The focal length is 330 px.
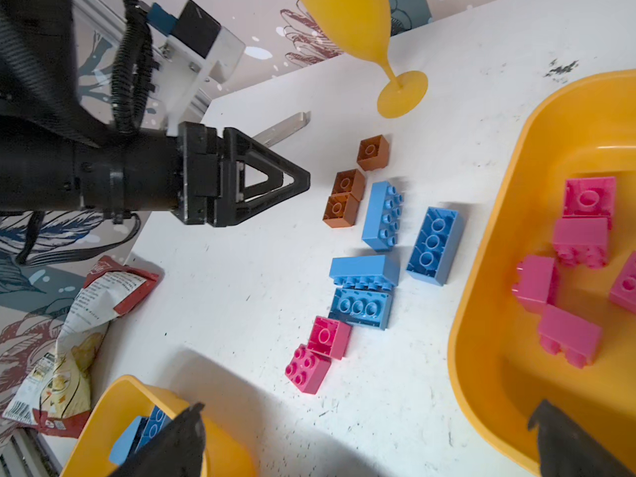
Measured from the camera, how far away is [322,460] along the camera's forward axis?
299 millimetres

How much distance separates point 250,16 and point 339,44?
1.137 feet

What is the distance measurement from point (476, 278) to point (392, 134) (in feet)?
0.84

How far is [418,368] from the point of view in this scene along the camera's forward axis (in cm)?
27.5

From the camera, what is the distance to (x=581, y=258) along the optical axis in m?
0.21

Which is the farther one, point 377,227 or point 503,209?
point 377,227

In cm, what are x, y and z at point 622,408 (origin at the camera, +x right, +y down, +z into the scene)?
(18.6, 9.8, 17.9)

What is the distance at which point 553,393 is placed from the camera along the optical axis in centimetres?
20.5

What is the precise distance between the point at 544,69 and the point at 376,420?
0.36m

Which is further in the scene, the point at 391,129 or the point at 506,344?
the point at 391,129

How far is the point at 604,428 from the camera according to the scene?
182mm

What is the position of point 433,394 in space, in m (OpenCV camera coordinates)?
(0.093, 0.117, 0.260)

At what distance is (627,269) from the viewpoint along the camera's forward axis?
0.616ft

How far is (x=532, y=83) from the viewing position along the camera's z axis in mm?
312

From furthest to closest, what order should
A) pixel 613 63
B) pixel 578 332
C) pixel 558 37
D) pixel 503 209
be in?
pixel 558 37 > pixel 613 63 > pixel 503 209 > pixel 578 332

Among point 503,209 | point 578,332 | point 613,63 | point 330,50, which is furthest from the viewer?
point 330,50

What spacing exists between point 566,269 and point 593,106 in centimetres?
11.7

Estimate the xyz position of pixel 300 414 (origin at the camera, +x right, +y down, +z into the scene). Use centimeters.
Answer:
(-1.4, 15.9, 33.4)

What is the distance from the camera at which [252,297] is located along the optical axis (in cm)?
45.5

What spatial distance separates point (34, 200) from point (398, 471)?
298mm

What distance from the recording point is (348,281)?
0.33 meters

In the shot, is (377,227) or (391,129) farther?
(391,129)

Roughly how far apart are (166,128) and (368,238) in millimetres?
193
